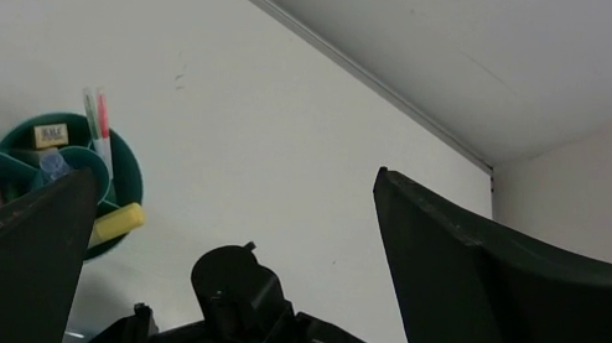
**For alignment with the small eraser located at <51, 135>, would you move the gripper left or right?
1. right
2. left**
2

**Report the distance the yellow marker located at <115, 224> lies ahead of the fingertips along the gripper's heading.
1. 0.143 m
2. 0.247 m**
1

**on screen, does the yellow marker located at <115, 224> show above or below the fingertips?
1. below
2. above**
1

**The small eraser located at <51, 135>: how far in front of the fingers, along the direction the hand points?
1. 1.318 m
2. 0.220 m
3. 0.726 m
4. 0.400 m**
2

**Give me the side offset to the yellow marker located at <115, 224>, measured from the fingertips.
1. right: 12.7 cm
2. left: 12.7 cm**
2

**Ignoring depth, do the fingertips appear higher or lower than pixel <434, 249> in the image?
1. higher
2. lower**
1

